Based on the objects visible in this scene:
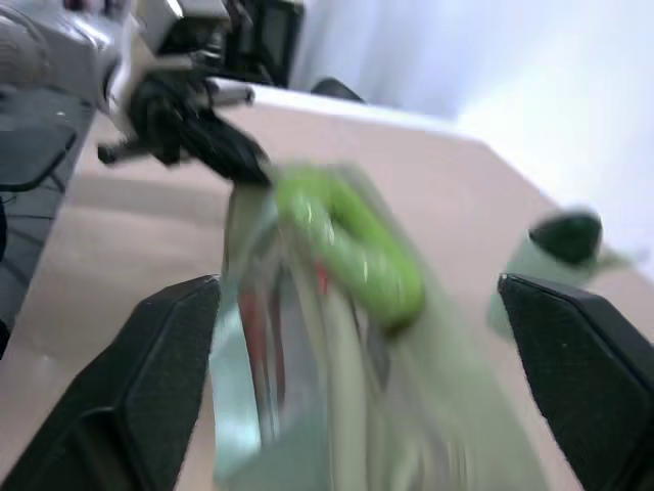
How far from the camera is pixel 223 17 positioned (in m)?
0.245

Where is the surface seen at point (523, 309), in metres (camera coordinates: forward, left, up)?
(0.094, -0.047, -0.015)

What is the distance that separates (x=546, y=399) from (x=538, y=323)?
0.016 meters

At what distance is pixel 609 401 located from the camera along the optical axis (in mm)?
65

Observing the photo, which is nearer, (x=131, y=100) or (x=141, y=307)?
(x=141, y=307)

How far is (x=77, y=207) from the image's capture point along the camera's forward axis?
1.266 ft

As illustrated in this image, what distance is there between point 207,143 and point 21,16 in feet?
0.530

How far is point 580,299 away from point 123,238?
14.65 inches

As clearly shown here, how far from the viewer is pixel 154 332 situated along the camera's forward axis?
69 mm

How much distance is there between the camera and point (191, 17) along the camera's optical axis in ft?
0.767

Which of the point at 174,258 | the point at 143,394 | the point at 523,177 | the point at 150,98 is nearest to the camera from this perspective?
the point at 143,394

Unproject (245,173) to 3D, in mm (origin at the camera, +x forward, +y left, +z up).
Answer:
(254, 48, 46)

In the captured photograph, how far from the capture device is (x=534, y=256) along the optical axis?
36.0cm

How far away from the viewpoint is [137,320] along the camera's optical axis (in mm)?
74

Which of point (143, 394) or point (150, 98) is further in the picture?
point (150, 98)

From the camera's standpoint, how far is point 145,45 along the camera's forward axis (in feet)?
0.777

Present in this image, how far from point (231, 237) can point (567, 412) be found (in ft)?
0.730

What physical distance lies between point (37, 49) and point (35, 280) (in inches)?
6.64

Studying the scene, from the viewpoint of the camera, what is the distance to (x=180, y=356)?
0.245 ft

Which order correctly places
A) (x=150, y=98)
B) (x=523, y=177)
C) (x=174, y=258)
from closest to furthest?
(x=150, y=98) < (x=174, y=258) < (x=523, y=177)

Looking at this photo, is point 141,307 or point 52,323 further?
point 52,323

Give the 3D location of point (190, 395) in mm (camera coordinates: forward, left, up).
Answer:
(80, 26, -30)

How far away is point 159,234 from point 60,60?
16.0 centimetres
